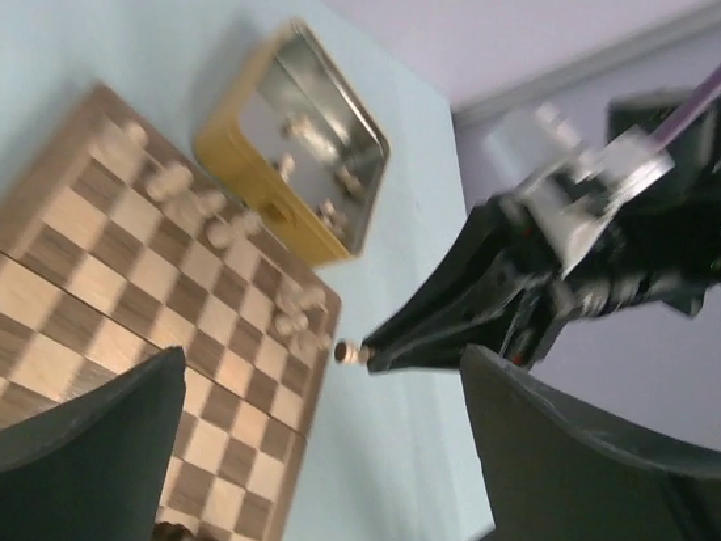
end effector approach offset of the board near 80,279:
5 in
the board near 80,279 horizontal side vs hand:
left
